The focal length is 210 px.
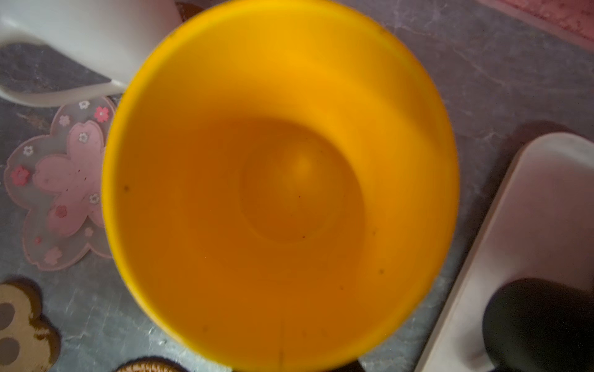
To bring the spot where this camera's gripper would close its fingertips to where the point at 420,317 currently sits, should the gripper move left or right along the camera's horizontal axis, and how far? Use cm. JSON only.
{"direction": "right", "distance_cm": 10.3}

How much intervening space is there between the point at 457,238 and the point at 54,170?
365 mm

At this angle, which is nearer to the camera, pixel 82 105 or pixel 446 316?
pixel 446 316

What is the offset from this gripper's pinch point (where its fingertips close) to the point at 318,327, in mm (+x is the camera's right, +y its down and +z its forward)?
(9, -5, -25)

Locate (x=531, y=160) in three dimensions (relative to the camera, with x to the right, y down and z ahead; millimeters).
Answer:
(197, -15, 172)

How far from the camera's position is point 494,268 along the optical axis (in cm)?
16.5

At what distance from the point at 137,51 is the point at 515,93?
0.985 ft

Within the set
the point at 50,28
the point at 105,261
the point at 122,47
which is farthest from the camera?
the point at 105,261

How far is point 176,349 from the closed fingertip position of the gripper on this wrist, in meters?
0.148

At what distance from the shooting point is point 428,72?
7.52 inches

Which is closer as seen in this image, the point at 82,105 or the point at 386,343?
the point at 386,343

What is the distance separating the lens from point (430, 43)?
0.194 m

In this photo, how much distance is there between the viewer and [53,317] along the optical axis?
181 millimetres

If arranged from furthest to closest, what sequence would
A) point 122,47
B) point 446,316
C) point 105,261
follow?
1. point 105,261
2. point 446,316
3. point 122,47

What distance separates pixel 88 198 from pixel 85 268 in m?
0.058

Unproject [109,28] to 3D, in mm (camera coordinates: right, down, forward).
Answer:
(-100, -77, 113)

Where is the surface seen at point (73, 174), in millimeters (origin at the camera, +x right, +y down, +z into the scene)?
(-205, -5, 194)

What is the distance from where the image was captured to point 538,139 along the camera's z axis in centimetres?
16.4

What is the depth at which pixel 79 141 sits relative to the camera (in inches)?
7.81

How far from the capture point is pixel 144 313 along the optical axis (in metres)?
0.178

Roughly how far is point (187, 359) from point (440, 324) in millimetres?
202

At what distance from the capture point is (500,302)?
0.508 ft

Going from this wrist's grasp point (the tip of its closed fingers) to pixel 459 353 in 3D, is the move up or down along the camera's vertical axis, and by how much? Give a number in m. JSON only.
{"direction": "down", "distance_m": 0.073}

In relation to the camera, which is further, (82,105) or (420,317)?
(82,105)

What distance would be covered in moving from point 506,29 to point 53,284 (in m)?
0.464

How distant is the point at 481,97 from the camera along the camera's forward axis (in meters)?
0.186

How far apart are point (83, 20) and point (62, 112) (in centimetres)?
15.9
